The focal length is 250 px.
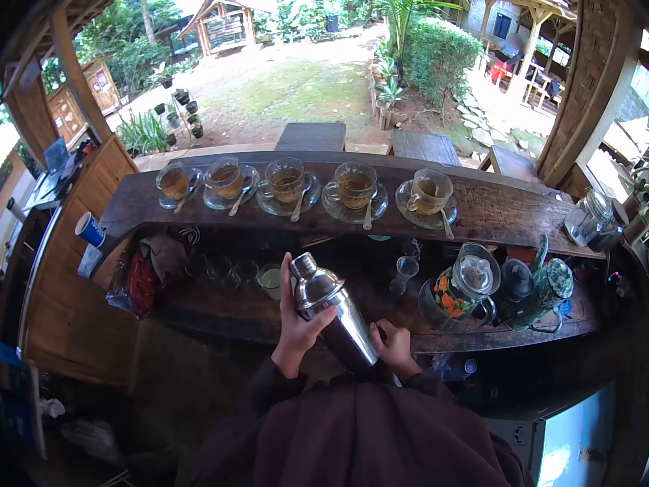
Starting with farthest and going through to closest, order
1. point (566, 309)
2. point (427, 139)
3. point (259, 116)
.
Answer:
point (259, 116)
point (427, 139)
point (566, 309)

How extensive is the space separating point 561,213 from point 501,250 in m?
0.254

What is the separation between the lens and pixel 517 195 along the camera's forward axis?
523 mm

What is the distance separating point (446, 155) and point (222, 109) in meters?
3.907

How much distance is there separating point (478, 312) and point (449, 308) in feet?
0.498

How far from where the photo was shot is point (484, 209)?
1.645ft

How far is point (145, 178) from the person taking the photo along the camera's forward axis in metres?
0.620

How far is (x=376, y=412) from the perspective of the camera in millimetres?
233

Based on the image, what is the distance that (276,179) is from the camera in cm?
51.1

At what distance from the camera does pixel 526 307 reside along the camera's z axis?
1.367 ft

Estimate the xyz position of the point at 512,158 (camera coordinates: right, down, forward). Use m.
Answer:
(1.033, -0.485, 1.032)

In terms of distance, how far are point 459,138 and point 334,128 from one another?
6.742 ft

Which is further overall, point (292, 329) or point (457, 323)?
point (457, 323)

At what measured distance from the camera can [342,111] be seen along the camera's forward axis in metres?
3.108

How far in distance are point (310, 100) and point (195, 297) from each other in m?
3.828

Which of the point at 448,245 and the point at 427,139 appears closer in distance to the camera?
the point at 448,245

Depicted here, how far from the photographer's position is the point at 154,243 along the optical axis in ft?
1.764

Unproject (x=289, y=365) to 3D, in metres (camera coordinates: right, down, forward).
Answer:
(-0.054, 0.184, 0.344)

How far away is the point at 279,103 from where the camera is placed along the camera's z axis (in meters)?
3.421

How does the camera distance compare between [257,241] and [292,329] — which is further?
[257,241]

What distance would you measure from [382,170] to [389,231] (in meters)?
0.156

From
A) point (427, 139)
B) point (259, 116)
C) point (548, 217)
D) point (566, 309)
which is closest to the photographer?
point (566, 309)

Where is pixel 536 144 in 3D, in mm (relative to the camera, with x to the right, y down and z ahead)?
(3101, -1517, 2479)
